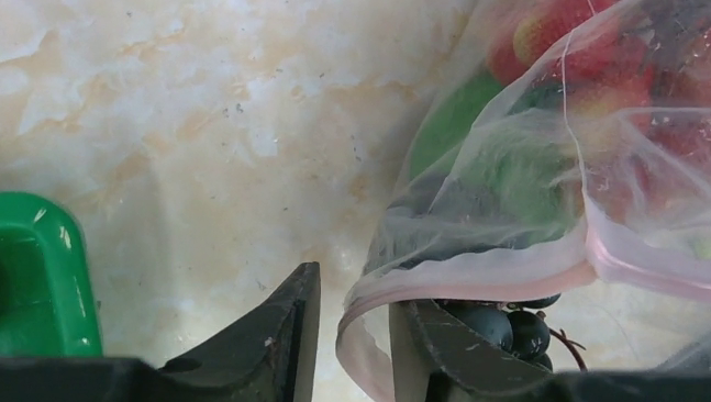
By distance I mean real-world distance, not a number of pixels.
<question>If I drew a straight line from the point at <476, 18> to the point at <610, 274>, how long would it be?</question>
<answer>20.8 cm</answer>
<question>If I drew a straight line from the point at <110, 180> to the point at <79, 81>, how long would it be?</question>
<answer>4.4 cm</answer>
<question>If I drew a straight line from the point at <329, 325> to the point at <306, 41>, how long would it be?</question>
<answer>14.9 cm</answer>
